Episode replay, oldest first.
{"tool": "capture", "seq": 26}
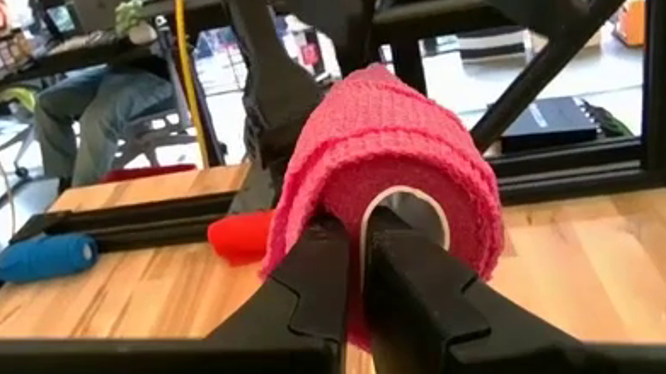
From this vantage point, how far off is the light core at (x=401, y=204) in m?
0.104 m.

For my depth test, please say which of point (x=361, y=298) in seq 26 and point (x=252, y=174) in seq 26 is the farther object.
Point (x=252, y=174) in seq 26.

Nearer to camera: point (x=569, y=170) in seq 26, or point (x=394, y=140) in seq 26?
Point (x=394, y=140) in seq 26.

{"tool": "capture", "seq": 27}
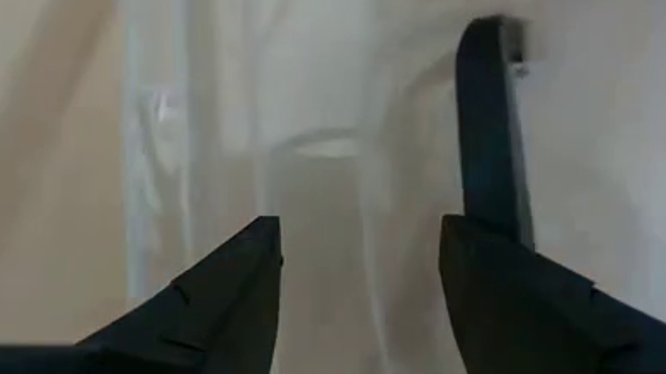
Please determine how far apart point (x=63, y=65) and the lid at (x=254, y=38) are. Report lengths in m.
0.051 m.

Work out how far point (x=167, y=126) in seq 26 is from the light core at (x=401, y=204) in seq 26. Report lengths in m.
2.716 m.

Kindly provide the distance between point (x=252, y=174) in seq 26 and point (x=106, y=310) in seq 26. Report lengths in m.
0.236 m.

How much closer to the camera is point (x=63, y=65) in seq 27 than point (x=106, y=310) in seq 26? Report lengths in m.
0.425 m.

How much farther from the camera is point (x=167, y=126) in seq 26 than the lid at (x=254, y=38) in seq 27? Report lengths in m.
2.527 m.

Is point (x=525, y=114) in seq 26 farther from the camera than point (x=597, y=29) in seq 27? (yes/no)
Yes.

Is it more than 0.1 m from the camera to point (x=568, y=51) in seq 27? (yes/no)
Yes.

